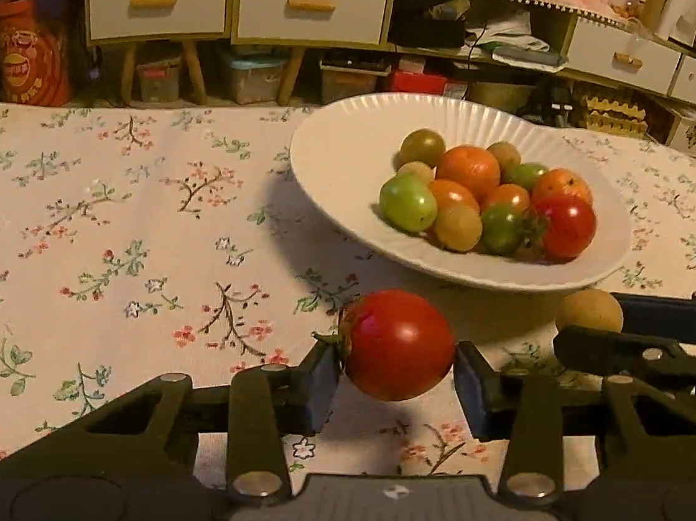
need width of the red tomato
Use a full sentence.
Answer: The real width of the red tomato is roughly 3.5cm.
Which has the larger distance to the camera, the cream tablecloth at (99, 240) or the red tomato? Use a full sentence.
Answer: Comparing the red tomato and the cream tablecloth, the more distant object is the cream tablecloth.
